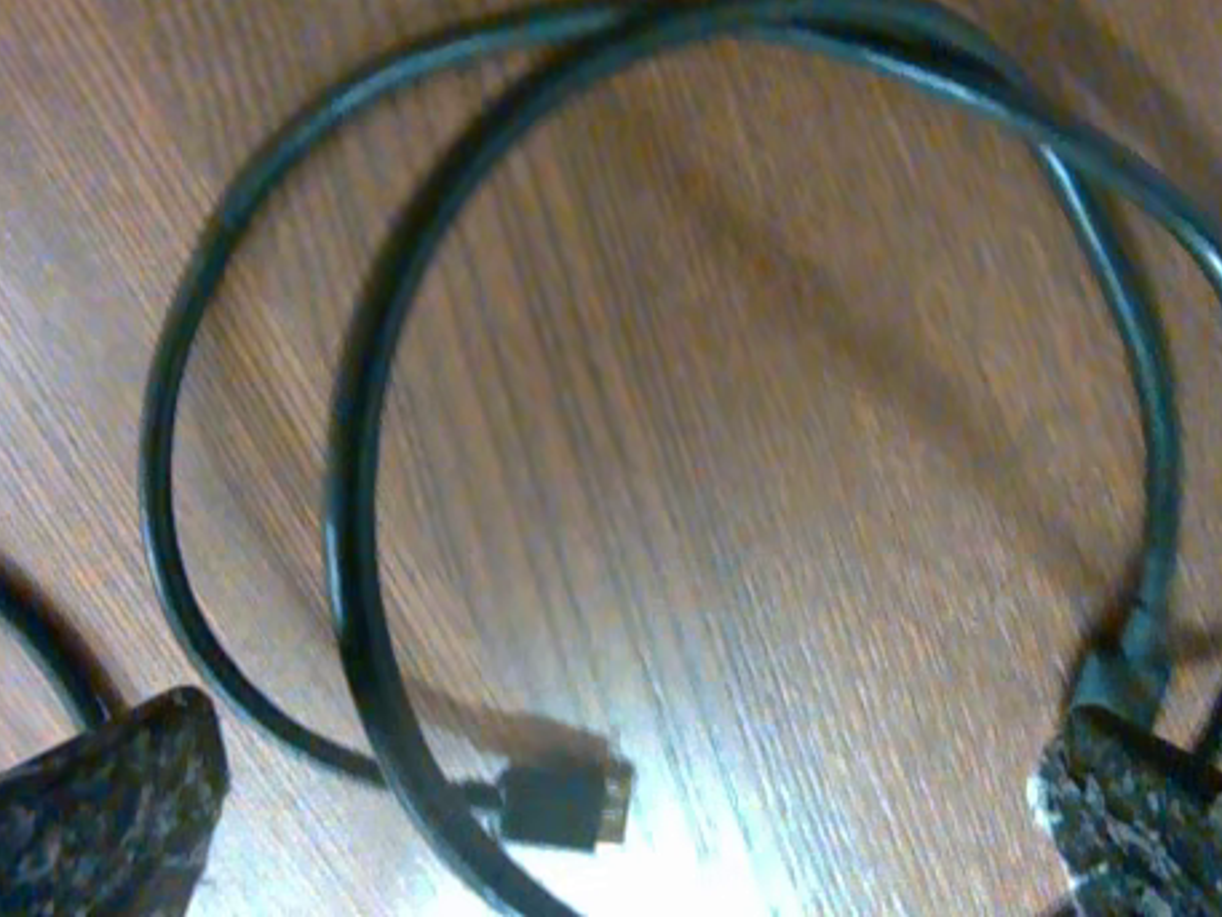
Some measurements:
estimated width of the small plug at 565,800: 2.7 centimetres
